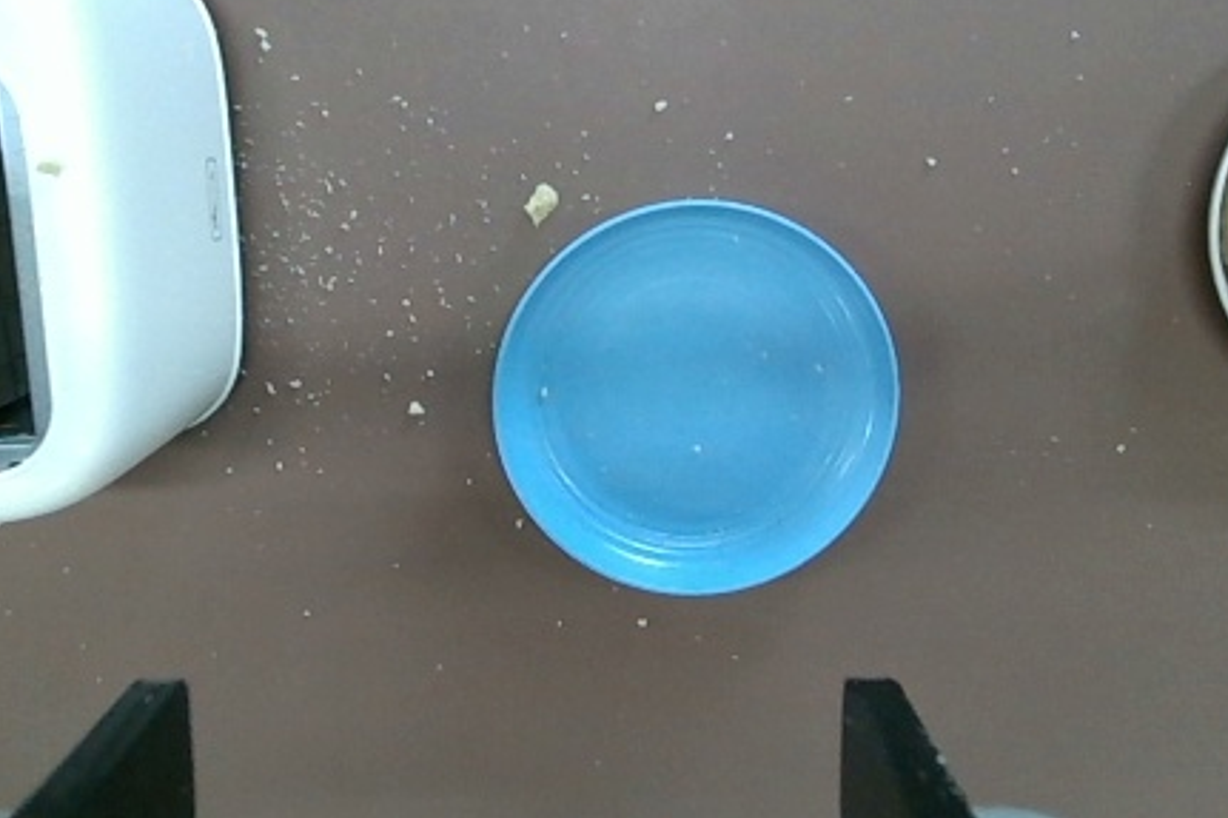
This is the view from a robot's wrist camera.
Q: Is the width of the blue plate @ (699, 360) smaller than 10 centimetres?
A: No
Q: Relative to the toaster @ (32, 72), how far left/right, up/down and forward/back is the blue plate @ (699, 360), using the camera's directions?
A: Right: 24.5 centimetres / down: 11.0 centimetres / forward: 17.8 centimetres
